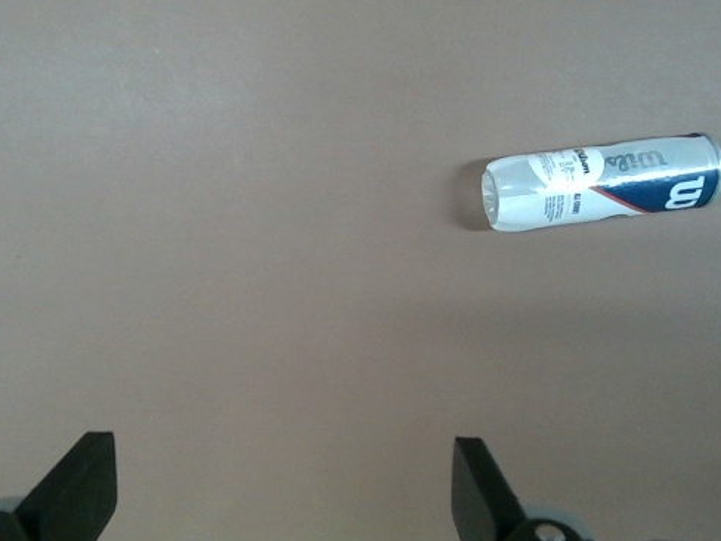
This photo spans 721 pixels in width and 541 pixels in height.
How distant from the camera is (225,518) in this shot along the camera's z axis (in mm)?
681

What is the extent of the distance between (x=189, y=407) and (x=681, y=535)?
23.80 inches

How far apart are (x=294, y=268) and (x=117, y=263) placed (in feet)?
0.641

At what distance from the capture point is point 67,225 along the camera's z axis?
0.600m

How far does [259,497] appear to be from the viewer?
0.678 m

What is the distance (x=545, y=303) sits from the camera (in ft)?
2.135

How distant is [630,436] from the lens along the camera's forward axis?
2.259 ft

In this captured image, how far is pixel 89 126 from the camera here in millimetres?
581

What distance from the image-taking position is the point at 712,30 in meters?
0.602

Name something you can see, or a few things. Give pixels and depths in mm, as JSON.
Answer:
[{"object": "white-and-blue ball can", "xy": [605, 182], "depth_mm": 553}]

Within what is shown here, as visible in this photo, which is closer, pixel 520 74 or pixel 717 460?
pixel 520 74

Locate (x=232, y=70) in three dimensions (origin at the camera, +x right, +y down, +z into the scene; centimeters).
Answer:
(-13.3, -20.8, 57.9)

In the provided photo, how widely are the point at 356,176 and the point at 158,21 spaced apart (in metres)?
0.259

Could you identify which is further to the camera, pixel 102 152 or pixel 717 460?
pixel 717 460

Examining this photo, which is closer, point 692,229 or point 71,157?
point 71,157

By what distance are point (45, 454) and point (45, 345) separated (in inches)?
5.33

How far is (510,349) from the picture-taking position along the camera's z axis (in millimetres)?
659

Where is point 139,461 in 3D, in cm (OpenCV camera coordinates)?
(-26.0, 22.5, 66.1)
